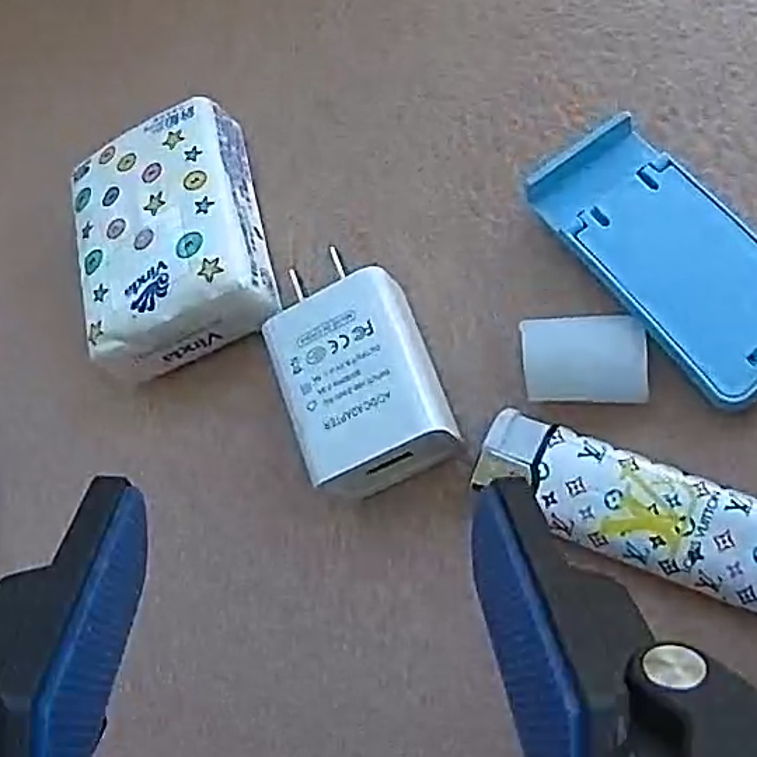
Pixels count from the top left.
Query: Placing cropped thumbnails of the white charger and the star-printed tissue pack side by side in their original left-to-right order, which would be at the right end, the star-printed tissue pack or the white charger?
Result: the white charger
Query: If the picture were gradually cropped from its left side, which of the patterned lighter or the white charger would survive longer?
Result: the patterned lighter
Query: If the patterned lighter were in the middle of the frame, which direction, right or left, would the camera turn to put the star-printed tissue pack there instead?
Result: left
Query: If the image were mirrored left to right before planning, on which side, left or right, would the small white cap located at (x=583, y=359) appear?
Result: left
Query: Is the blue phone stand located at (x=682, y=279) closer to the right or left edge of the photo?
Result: right
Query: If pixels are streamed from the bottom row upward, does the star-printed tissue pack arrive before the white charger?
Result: no
